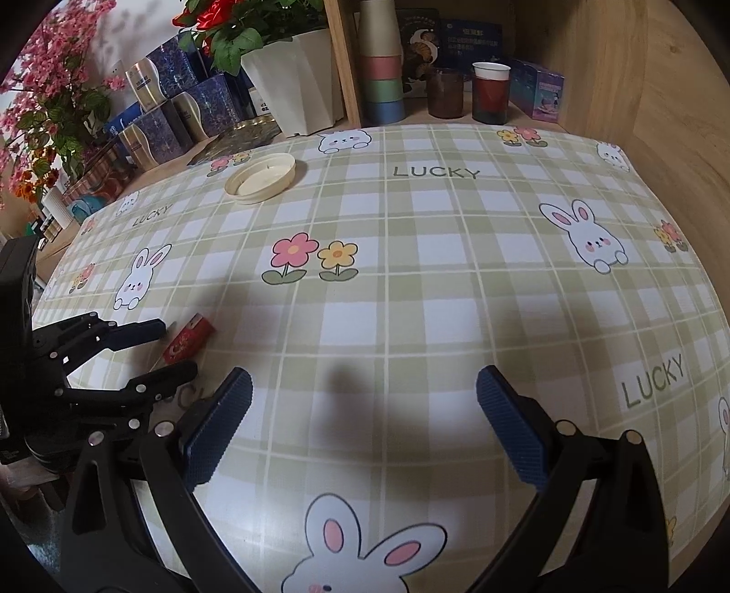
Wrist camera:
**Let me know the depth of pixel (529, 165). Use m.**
0.267 metres

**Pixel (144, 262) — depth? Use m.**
0.264 metres

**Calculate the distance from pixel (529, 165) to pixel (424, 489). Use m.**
0.335 metres

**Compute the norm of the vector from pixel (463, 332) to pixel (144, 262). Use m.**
0.350 metres

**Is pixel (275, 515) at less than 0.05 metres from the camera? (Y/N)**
N

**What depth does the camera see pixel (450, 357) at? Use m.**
0.157 metres

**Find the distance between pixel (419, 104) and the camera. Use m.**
0.477 metres

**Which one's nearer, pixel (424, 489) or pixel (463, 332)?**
pixel (424, 489)

